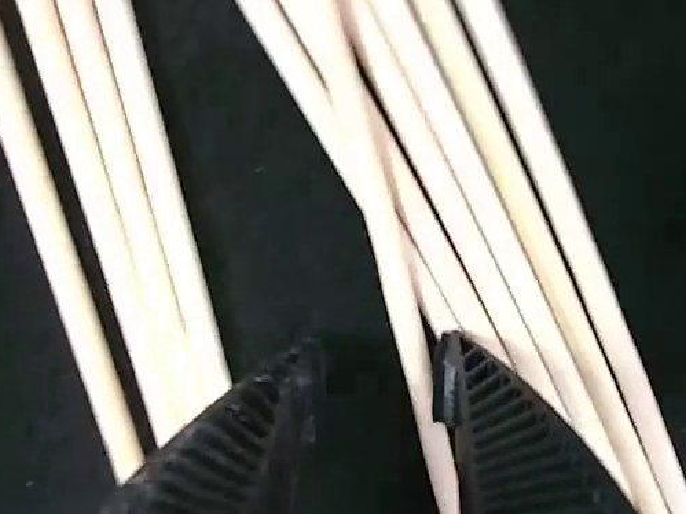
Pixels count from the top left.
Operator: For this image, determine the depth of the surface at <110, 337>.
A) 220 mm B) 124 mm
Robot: B)
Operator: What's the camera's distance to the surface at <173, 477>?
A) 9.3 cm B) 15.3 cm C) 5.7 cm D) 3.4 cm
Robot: A)
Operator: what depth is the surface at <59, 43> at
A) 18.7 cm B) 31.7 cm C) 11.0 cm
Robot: C)
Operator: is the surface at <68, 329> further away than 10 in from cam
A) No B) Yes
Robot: A)
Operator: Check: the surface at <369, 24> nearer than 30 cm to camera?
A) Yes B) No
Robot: A)
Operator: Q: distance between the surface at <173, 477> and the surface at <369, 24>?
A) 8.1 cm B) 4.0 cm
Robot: A)
